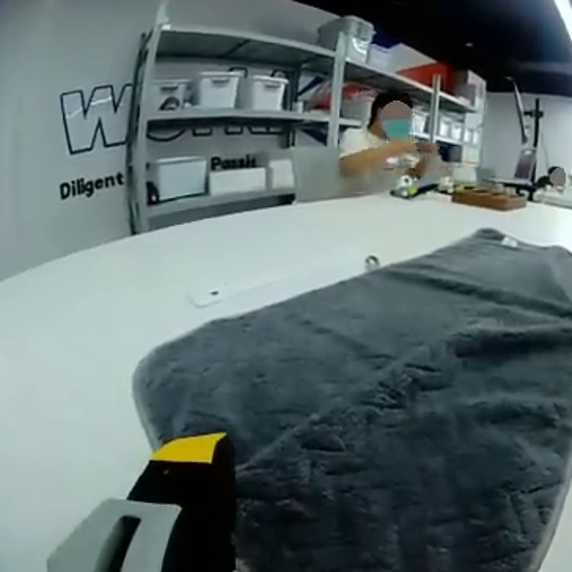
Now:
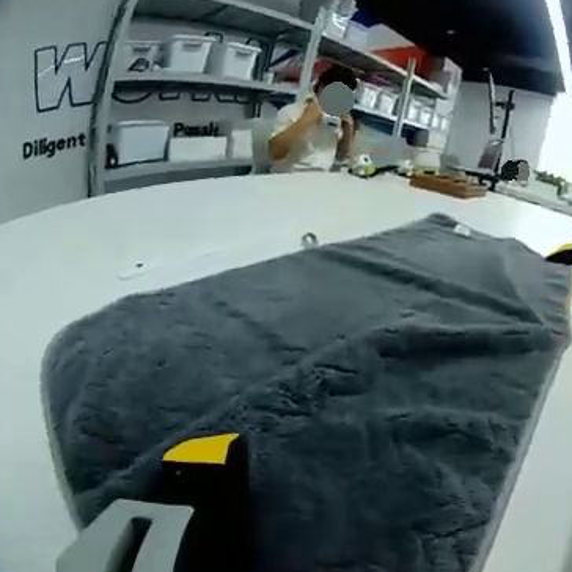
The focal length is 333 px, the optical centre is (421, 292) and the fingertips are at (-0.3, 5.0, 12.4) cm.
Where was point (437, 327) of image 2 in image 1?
[503, 330]
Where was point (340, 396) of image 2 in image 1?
[428, 391]
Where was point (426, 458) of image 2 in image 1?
[506, 435]
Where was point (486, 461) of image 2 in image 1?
[554, 435]
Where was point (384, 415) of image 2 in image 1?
[467, 404]
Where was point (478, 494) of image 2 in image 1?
[551, 461]
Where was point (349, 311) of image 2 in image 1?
[423, 322]
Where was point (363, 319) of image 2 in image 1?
[437, 328]
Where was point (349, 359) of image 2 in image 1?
[433, 360]
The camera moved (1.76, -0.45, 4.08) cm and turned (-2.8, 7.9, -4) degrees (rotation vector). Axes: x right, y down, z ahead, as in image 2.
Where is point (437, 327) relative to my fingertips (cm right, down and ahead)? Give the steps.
Same point in image 1: (503, 330)
Lens distortion: too large to triangulate
Depth ≈ 27.7 cm
Right of the camera = (x − centre x) × depth ÷ focal length = (437 − 421) × 27.7 ÷ 333 = 1.3 cm
Down from the camera = (y − centre y) × depth ÷ focal length = (327 − 292) × 27.7 ÷ 333 = 2.9 cm
Offset = (right, down, depth) − fingertips = (1.3, 2.9, 27.7) − (-0.3, 5.0, 12.4) = (1.6, -2.1, 15.3) cm
Would the fingertips close on that exact spot? no
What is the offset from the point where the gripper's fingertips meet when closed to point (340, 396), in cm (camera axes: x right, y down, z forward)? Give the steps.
Same point in image 1: (428, 391)
Lens distortion: too large to triangulate
Depth ≈ 19.0 cm
Right of the camera ≈ -4.9 cm
Down from the camera ≈ 6.3 cm
Offset = (right, down, depth) − fingertips = (-4.9, 6.3, 19.0) − (-0.3, 5.0, 12.4) = (-4.6, 1.3, 6.6) cm
Would the fingertips close on that exact spot? no
